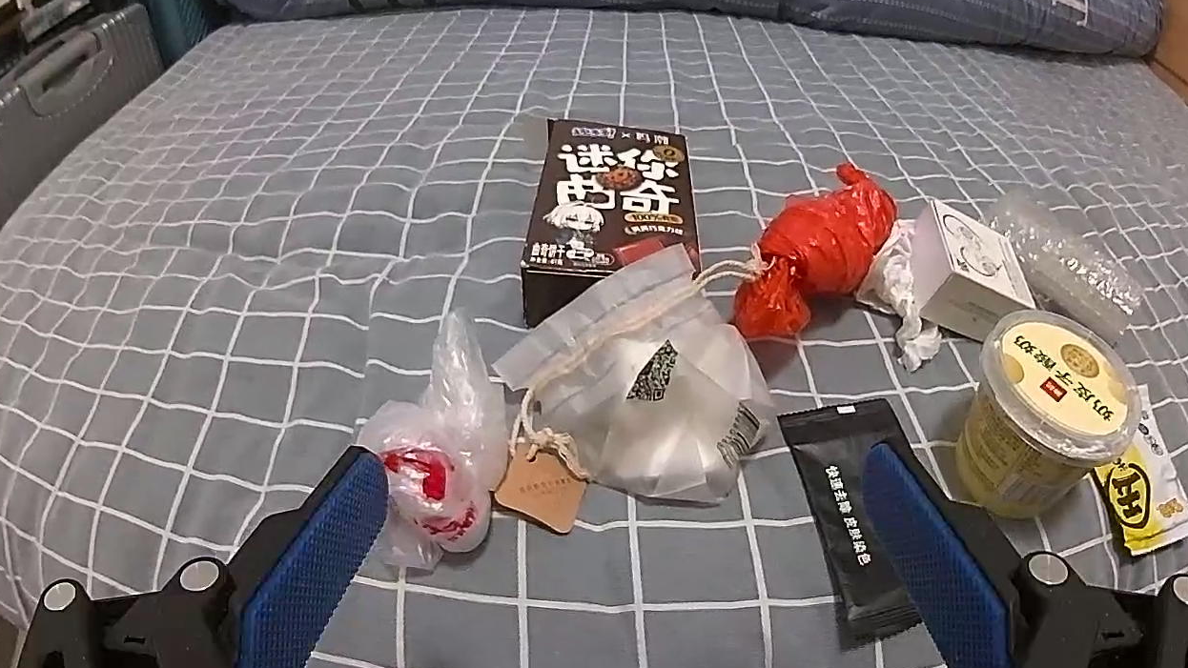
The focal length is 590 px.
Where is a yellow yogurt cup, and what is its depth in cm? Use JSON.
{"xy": [1049, 412], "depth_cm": 18.8}
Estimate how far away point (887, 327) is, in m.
0.322
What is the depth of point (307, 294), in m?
0.326
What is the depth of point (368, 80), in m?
0.608
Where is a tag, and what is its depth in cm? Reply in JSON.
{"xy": [542, 489], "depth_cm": 23.5}
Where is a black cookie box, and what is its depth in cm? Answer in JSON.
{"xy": [620, 207], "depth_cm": 32.4}
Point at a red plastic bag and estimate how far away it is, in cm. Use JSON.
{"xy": [820, 250], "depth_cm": 29.0}
